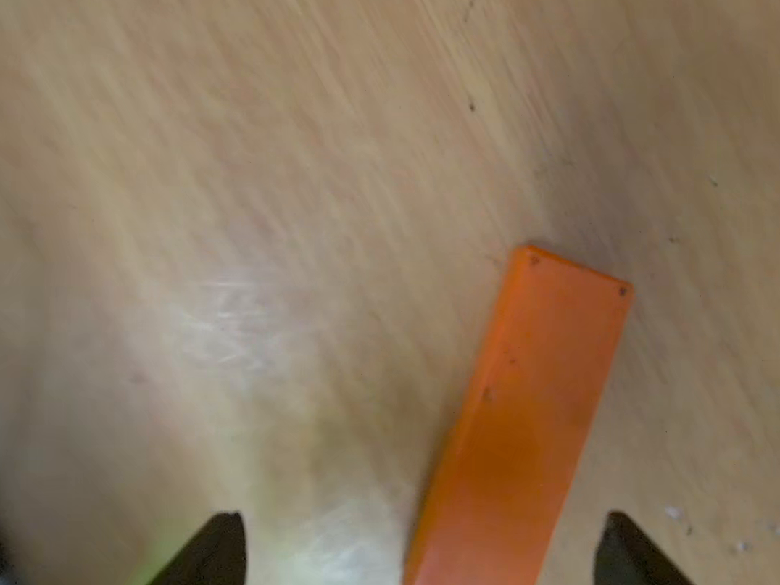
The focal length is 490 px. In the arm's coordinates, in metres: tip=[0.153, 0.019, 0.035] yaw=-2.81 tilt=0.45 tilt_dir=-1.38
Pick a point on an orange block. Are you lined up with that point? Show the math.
Orange block: at (505, 472)
Where the gripper would land: (400, 465)
Offset right in the image ~ 0.024 m
Offset up in the image ~ 0.003 m
Image right, in the arm's axes = (cos(yaw), sin(yaw)) = (cos(-2.81), sin(-2.81)) = (-0.946, -0.326)
Image up, in the arm's axes = (-sin(yaw), cos(yaw)) = (0.326, -0.946)
Move = offset right * image right + offset up * image up = 0.024 * (-0.946, -0.326) + 0.003 * (0.326, -0.946) = (-0.022, -0.011) m
Goal = tip + move = (0.153, 0.019) + (-0.022, -0.011) = (0.131, 0.008) m
Distance to move = sqrt((-0.022)**2 + (-0.011)**2) = 0.025 m
Lined up (within 0.02 m)? 0.025 >= 0.02, so no
